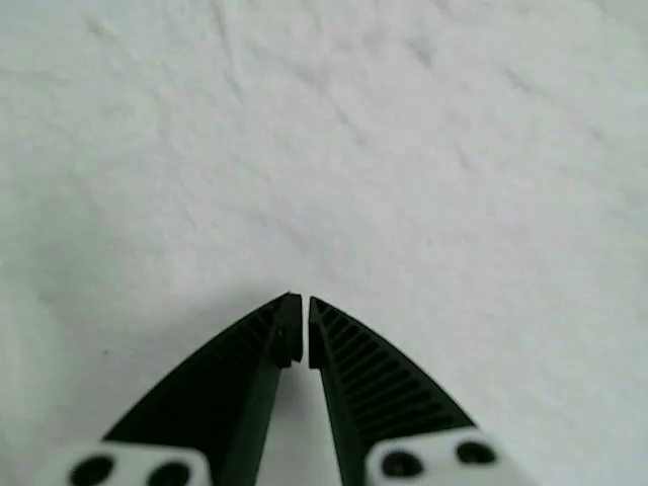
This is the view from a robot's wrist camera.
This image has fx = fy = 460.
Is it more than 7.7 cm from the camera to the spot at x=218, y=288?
Yes
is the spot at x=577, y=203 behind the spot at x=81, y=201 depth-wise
No
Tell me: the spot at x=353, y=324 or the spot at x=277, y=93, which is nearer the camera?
The spot at x=353, y=324
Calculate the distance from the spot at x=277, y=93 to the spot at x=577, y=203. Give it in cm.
10.1 cm
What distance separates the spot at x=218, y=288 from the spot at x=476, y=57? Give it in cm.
11.2 cm
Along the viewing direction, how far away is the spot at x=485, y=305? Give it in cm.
13.6 cm
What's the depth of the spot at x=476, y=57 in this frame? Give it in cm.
14.7 cm
